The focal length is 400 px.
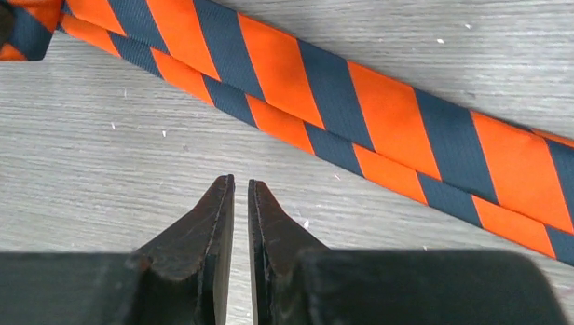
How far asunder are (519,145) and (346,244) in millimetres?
94

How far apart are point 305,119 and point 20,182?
21.2cm

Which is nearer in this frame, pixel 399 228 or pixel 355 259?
pixel 355 259

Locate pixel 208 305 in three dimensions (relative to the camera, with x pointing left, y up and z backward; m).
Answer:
(0.015, -0.028, -0.078)

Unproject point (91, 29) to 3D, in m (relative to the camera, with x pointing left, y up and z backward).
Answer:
(0.105, 0.071, -0.203)

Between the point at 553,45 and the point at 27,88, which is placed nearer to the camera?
the point at 553,45

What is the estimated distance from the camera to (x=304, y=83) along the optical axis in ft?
0.621

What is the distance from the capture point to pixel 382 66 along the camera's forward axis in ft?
0.617

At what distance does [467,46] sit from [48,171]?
25.7cm

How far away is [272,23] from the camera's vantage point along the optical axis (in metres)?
0.192

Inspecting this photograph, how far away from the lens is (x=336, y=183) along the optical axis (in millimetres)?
213

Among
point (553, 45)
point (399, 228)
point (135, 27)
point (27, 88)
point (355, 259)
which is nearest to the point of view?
point (355, 259)

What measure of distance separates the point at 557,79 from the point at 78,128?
251mm

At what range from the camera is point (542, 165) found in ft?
0.586

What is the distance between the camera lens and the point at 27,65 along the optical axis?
233mm

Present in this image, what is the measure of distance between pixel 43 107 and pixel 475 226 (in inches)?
10.12

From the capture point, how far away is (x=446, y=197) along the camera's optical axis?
0.197 meters

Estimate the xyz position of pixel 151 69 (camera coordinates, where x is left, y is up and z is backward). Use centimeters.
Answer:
(7.3, 5.0, -20.9)

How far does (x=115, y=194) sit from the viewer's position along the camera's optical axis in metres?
0.251

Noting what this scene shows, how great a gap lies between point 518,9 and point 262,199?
0.134 m

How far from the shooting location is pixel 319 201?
219 millimetres

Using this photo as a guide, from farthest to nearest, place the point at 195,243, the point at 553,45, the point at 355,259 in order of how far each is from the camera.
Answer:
the point at 553,45 → the point at 195,243 → the point at 355,259
